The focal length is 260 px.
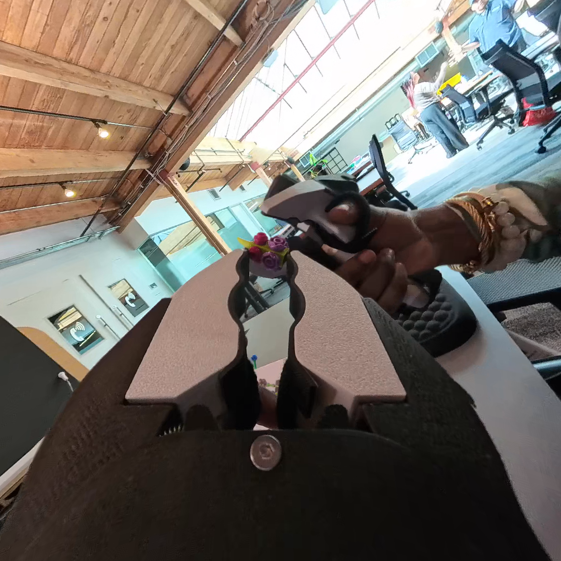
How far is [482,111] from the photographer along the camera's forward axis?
3.528 metres

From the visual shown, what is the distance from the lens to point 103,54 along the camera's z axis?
2.708 m

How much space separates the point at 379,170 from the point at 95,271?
5175mm

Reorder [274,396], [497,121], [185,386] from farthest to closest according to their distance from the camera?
[497,121], [274,396], [185,386]

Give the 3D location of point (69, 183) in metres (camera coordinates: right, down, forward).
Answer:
(-3.325, -1.531, 3.911)

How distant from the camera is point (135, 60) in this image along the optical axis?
9.919 feet

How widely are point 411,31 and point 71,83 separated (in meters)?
5.806

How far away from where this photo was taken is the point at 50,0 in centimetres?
204.6

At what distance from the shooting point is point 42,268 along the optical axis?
4.141 metres

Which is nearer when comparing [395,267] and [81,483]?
[81,483]

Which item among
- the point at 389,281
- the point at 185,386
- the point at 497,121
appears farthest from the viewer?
the point at 497,121

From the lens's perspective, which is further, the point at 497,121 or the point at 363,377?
the point at 497,121

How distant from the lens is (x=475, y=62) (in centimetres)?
433.5

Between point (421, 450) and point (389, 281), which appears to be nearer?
point (421, 450)

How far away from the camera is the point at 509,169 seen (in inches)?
98.37

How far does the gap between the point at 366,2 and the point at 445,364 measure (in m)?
6.386

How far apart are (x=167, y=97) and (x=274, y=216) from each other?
481.1cm

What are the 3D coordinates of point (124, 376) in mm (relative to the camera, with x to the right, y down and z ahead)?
(-40, 25, 66)

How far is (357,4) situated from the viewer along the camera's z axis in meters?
4.335

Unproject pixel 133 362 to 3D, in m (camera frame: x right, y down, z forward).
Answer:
(-0.040, 0.022, 0.070)

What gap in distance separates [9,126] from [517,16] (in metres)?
6.738

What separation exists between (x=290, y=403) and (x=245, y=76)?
15.422 feet

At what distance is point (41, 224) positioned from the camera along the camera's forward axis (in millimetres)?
4014
